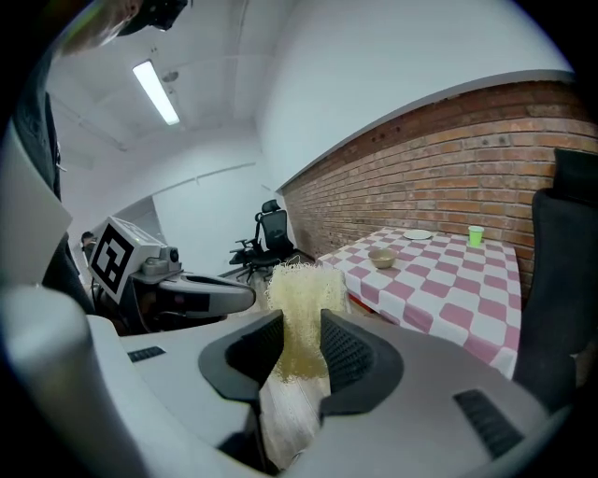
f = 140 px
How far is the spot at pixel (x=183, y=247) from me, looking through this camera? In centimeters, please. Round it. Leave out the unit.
242

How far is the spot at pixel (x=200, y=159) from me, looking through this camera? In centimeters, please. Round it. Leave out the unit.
229

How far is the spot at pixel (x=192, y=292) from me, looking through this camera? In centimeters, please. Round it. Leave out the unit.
11

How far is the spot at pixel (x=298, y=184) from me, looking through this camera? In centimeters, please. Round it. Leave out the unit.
212

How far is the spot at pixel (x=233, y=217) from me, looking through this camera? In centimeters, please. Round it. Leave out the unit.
276

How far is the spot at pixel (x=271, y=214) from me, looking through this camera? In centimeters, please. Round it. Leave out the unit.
217

